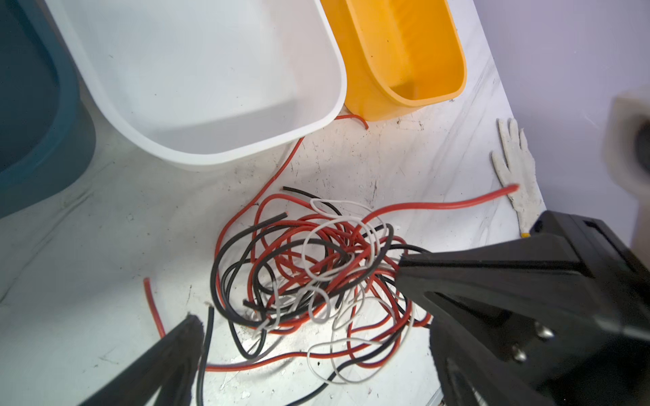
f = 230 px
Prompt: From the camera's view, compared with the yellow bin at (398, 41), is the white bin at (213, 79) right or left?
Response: Left.

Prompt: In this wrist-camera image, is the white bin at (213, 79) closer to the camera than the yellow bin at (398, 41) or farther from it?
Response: Closer.

